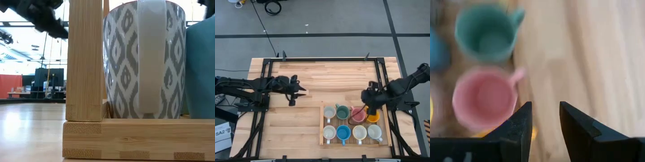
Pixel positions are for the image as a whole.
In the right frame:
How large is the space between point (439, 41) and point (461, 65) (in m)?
0.063

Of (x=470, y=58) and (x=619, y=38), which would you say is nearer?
(x=470, y=58)

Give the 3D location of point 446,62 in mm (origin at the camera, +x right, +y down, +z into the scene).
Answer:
(-181, -36, 282)

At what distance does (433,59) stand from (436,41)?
0.031m

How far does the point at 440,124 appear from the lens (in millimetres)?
277

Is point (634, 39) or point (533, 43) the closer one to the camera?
point (533, 43)

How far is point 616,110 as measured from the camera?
34.7 centimetres

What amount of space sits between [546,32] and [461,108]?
230 mm

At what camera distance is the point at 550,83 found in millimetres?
322

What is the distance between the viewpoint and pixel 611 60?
0.350 metres

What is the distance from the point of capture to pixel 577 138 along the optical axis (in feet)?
0.241

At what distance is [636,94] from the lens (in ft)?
1.176

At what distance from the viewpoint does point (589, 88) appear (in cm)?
33.8

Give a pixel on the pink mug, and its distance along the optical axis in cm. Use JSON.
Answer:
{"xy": [483, 96], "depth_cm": 28.9}

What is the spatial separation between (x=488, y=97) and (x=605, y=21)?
0.320 metres

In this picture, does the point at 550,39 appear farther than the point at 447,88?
Yes

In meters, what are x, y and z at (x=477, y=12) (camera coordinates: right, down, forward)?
(-0.093, -0.106, 0.225)

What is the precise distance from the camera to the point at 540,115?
0.316 metres
